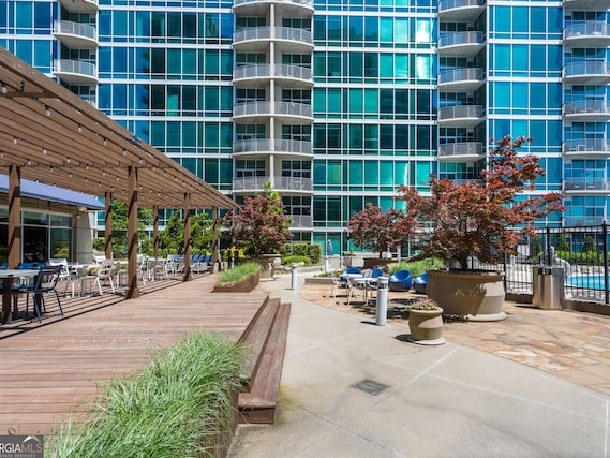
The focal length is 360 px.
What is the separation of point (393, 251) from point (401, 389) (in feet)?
88.4

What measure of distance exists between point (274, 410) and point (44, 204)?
17708 mm

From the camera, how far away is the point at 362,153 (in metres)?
32.5

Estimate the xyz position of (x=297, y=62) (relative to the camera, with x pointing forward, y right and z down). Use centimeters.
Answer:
(3277, -66, -1516)

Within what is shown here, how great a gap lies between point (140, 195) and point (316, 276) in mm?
8974

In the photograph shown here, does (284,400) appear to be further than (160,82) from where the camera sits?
No

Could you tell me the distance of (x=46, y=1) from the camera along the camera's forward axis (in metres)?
31.0

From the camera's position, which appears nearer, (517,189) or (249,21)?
(517,189)

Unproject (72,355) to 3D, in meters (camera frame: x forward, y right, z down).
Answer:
(4.71, -2.97, 1.62)

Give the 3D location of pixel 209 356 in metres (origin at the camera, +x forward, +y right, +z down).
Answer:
(3.65, -0.96, 1.29)

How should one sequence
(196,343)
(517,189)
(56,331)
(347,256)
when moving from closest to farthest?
(196,343) → (56,331) → (517,189) → (347,256)

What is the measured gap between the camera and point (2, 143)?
822 cm

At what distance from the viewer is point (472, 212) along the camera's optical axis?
334 inches

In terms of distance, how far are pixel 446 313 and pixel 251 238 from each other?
11257 millimetres

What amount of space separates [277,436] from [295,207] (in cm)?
2886

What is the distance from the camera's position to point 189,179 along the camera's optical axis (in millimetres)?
11641

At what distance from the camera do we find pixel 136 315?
276 inches

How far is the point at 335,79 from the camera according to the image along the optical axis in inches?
1284

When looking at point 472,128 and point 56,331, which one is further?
point 472,128

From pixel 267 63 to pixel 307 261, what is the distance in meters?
18.5

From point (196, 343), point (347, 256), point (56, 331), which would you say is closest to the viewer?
point (196, 343)

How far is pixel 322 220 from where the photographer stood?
106 ft

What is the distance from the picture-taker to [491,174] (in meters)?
9.15
